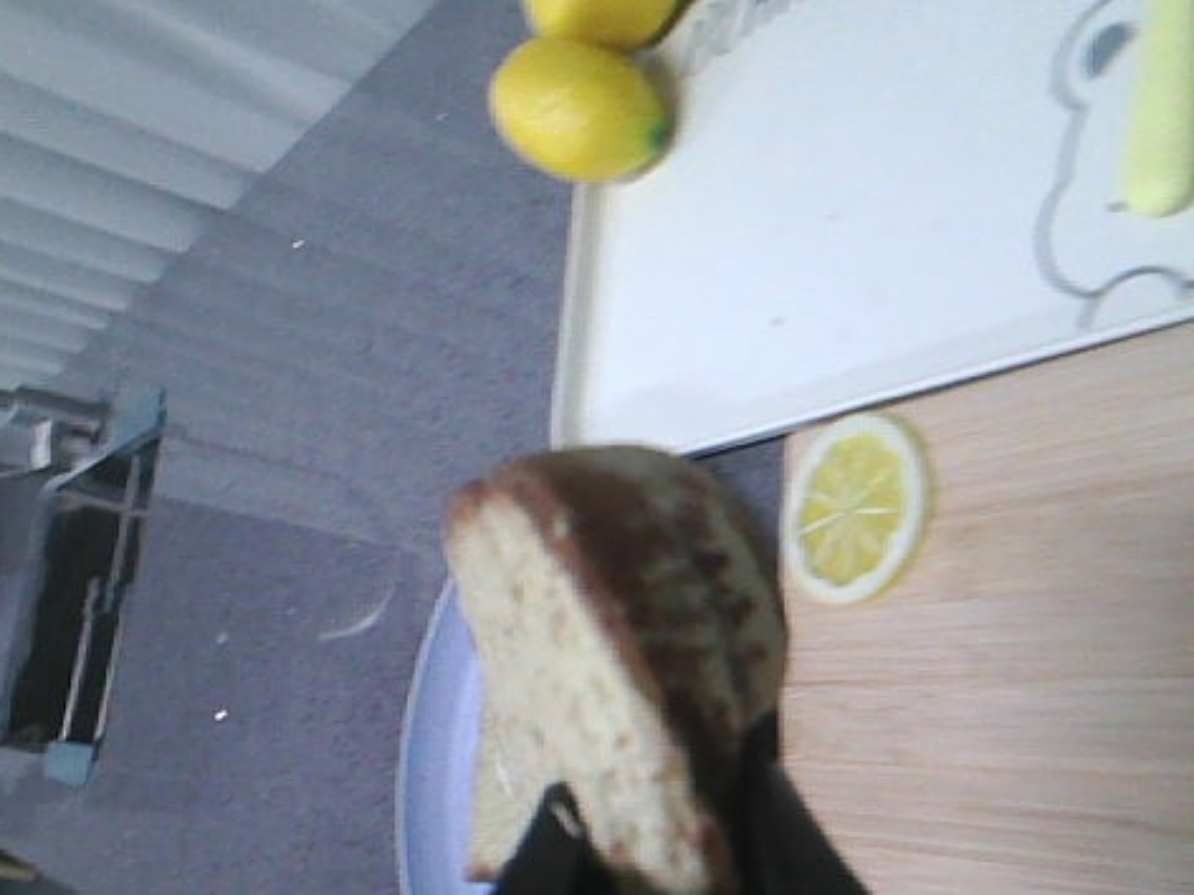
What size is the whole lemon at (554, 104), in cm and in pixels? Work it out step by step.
Real size ≈ 8.2 cm
Opposite edges: (490, 85), (670, 139)
Size in pixels = √((670 - 490)² + (139 - 85)²) = 188 px
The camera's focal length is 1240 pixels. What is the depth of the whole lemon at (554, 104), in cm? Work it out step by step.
Distance from the camera = focal length × real size / size in pixels = 1240 × 8.2 / 188 = 54.1 cm
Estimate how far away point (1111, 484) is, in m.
0.31
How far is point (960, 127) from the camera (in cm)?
39.9
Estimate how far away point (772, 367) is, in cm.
44.6
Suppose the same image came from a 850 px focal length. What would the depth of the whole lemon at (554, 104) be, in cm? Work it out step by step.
Distance from the camera = focal length × real size / size in pixels = 850 × 8.2 / 188 = 37.1 cm
